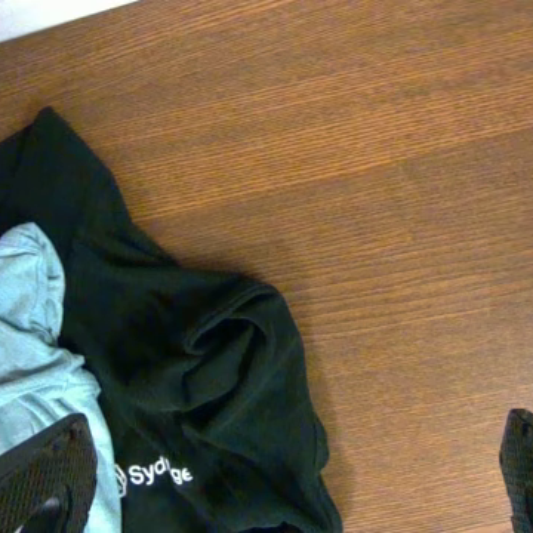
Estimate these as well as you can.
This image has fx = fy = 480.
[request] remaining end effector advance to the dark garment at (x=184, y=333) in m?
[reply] Approximately 0.171 m.
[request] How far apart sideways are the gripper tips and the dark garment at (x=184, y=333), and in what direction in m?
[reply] Left 0.071 m.
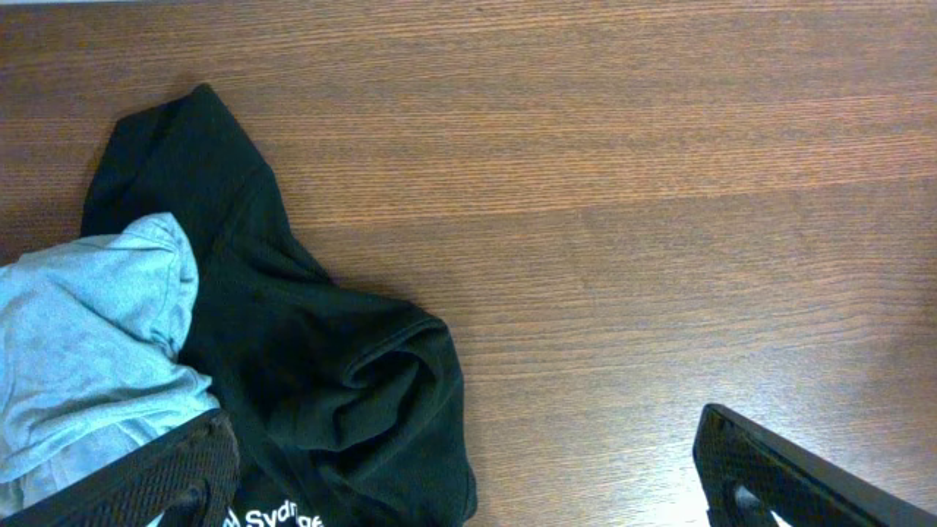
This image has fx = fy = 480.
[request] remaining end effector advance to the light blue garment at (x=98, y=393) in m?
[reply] Approximately 0.112 m.
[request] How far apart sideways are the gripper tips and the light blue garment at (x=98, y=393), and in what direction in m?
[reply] Left 0.186 m.
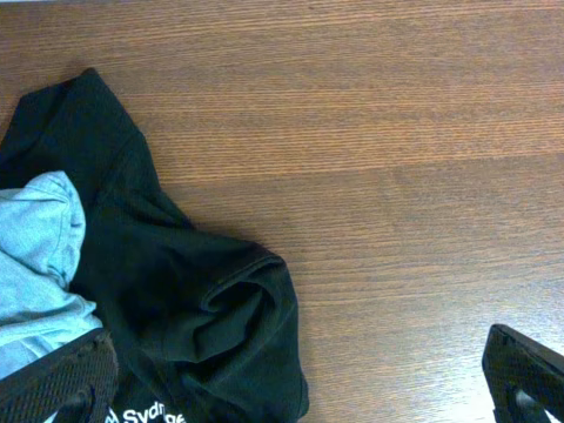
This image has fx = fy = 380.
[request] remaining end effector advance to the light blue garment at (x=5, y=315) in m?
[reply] Approximately 0.112 m.
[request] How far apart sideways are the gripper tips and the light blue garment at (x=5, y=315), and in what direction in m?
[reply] Left 0.186 m.
